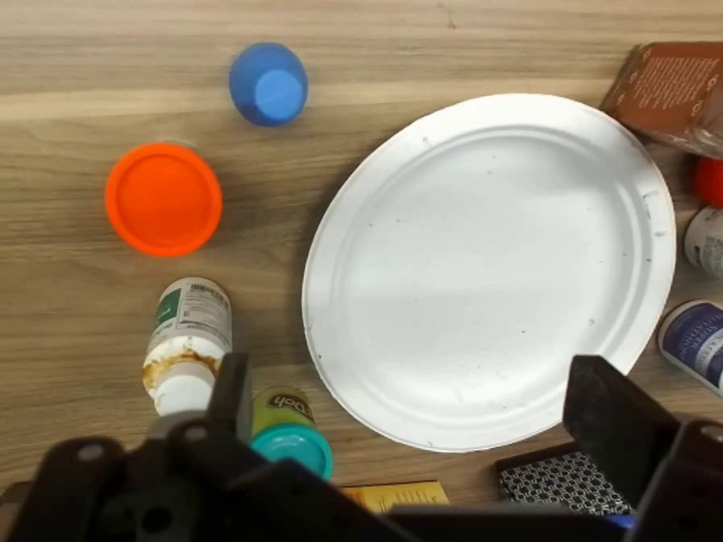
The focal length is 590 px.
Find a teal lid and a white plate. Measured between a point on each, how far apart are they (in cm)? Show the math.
Teal lid: at (295, 444), depth: about 32.2 cm
White plate: at (481, 266), depth: about 35.3 cm
Difference in the image plane: about 14.8 cm
Depth difference = 35.3 - 32.2 = 3.1 cm
Total distance = sqrt(difference in the image plane^2 + depth difference^2) = sqrt(14.8^2 + 3.1^2) = 15.1 cm
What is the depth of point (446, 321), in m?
0.365
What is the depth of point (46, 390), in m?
0.354
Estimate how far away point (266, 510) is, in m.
0.087
